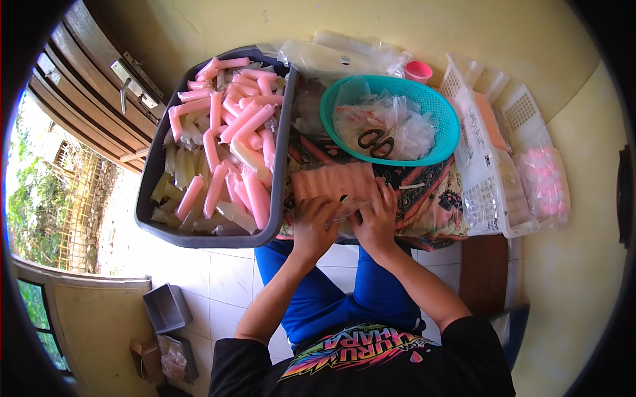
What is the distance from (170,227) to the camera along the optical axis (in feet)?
1.168

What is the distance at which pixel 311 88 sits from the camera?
0.503 metres

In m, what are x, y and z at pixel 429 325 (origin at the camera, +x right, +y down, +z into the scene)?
(0.315, 0.375, 0.448)

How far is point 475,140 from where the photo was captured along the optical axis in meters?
0.341

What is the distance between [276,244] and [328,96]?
1.415ft

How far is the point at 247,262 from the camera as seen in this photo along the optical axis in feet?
3.565

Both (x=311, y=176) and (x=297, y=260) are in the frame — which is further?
(x=311, y=176)

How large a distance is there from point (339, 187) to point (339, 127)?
5.44 inches

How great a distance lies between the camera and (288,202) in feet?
1.467

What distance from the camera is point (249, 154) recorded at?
0.384 metres

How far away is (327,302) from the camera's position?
1.730 ft

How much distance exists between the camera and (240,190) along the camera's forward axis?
36.9 cm

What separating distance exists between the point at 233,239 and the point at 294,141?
29.2cm

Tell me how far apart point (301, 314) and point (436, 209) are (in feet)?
1.441

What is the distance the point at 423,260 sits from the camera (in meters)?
1.050

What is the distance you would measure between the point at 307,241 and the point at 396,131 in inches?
12.44

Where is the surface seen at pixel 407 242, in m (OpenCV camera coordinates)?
(0.230, 0.124, 0.504)

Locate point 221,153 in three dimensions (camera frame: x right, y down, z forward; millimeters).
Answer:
(-230, -100, 426)

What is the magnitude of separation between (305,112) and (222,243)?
36.1 centimetres
